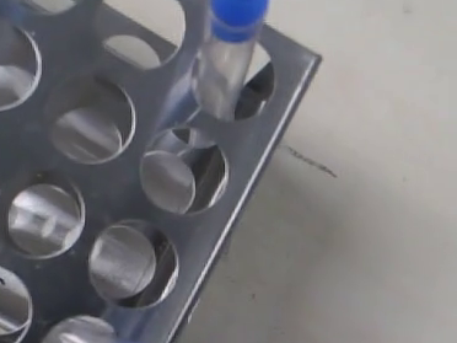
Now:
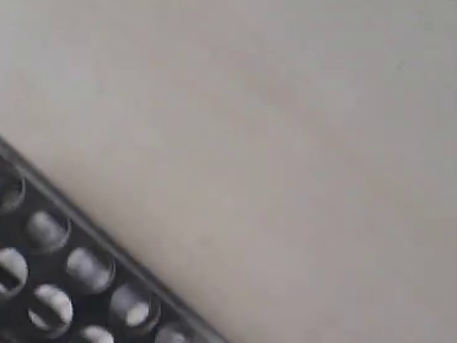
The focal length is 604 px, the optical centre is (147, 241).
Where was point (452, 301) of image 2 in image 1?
out of view
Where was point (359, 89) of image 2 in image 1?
out of view
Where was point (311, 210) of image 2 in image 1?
out of view
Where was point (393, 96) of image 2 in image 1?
out of view
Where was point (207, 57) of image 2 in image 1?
out of view
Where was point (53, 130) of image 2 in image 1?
out of view
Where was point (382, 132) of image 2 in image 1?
out of view
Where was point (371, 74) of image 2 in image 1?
out of view
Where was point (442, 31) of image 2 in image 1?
out of view
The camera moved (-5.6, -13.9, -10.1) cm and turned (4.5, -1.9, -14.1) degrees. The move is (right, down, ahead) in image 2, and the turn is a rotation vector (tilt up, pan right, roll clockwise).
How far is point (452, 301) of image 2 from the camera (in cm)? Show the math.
Match in image 1: out of view, so can't triangulate
Depth by eye ≈ 35.7 cm
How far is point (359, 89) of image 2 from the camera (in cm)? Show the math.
Match in image 1: out of view, so can't triangulate
Depth by eye ≈ 36.5 cm
